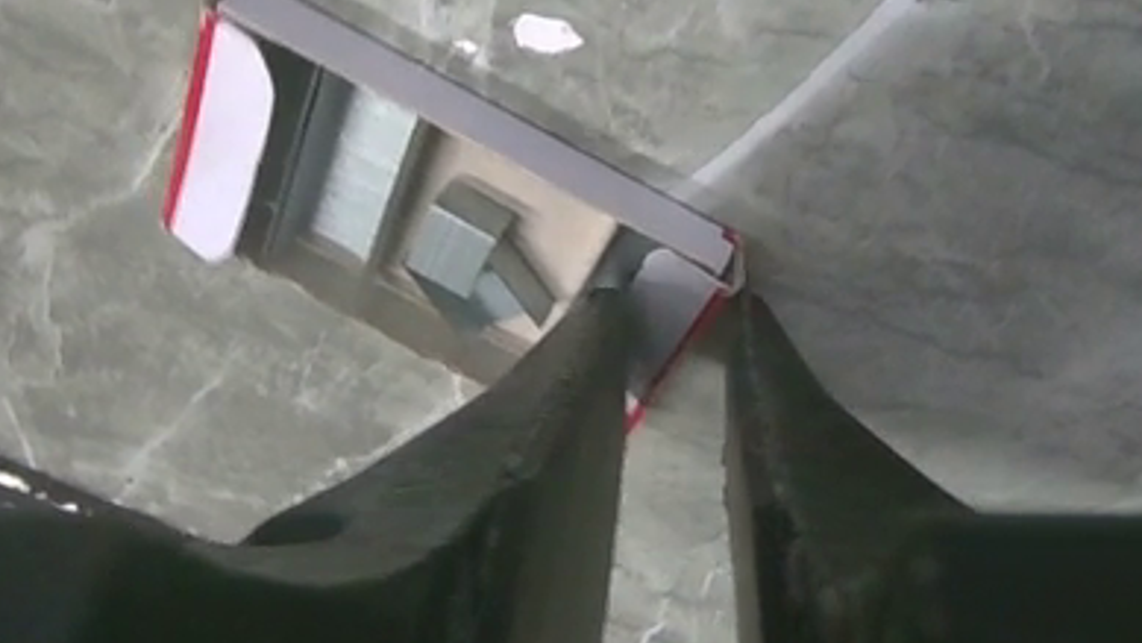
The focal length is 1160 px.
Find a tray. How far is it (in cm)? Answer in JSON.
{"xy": [227, 133], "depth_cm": 14.5}
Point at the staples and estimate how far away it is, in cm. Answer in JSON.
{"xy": [356, 180], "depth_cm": 15.1}
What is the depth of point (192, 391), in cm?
18.9
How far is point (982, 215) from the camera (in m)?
0.13
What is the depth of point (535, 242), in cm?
15.0
